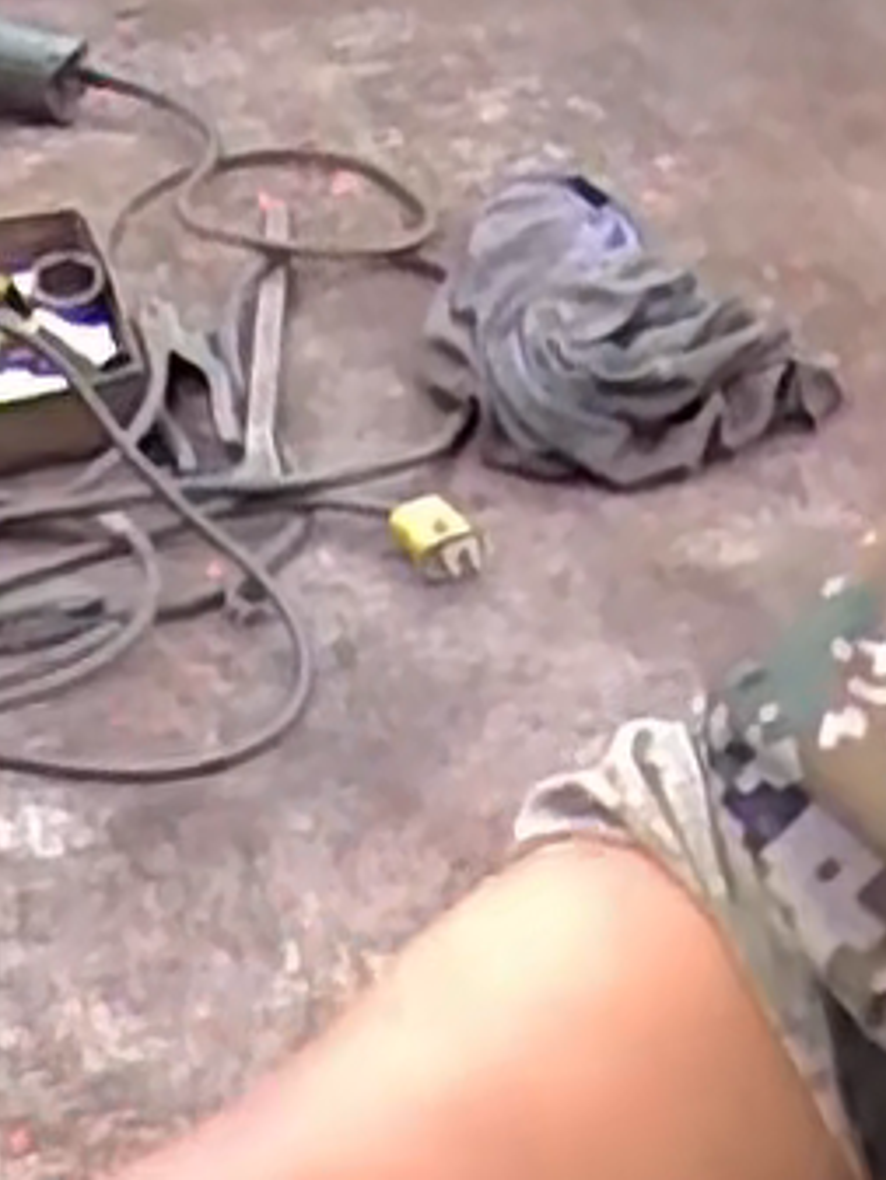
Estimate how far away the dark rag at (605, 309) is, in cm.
122.0
